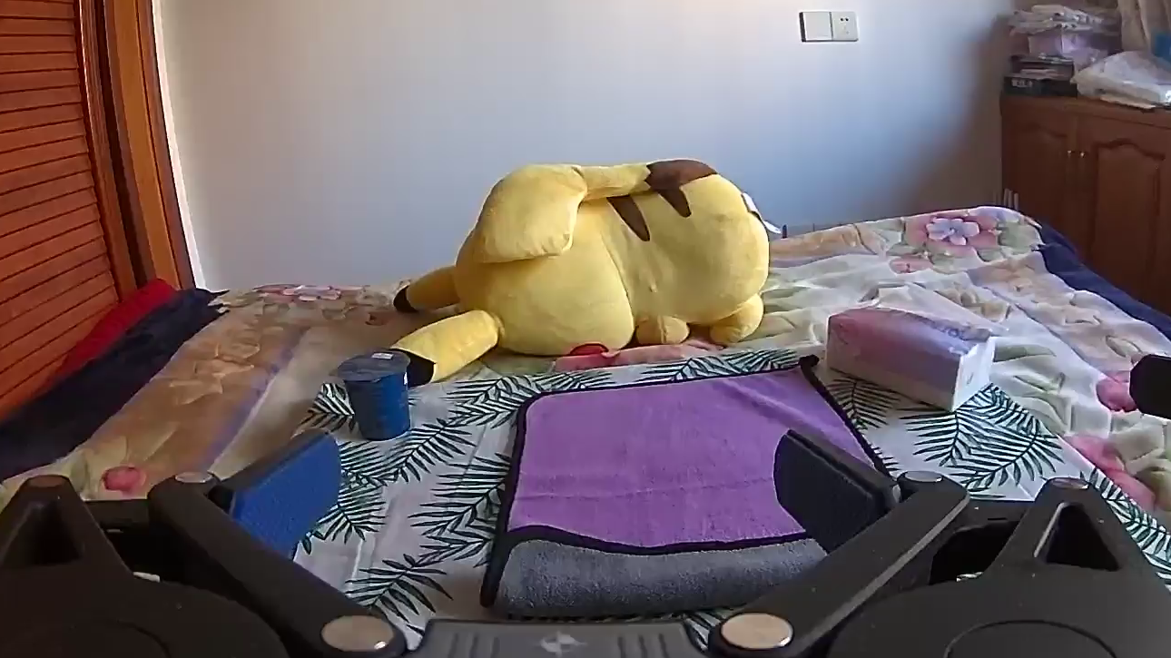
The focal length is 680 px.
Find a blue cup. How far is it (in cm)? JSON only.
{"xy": [375, 397], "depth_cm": 58.2}
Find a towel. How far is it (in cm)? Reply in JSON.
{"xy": [665, 449], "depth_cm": 53.0}
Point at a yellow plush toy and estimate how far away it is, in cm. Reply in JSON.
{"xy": [611, 277], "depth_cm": 78.8}
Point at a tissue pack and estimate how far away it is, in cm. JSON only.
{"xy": [910, 356], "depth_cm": 55.7}
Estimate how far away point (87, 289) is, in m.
0.768
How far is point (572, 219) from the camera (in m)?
0.782
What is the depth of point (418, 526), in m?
0.464
